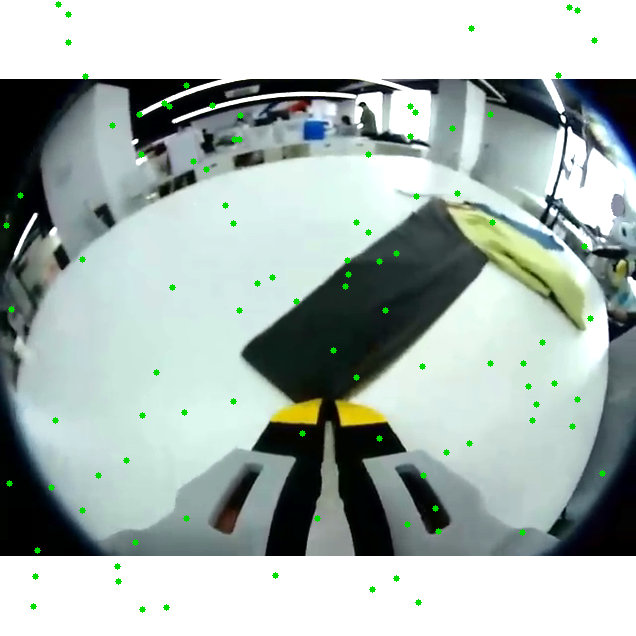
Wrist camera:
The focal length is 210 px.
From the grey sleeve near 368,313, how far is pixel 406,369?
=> 58 mm
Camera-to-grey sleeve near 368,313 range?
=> 177 mm
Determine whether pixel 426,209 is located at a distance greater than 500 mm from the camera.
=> no
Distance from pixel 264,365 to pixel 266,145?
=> 2267 mm
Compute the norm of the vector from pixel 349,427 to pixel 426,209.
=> 392 mm
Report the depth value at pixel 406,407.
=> 126 mm
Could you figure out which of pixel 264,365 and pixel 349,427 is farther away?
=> pixel 264,365
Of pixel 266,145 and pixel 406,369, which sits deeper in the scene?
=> pixel 266,145
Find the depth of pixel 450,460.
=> 97 mm
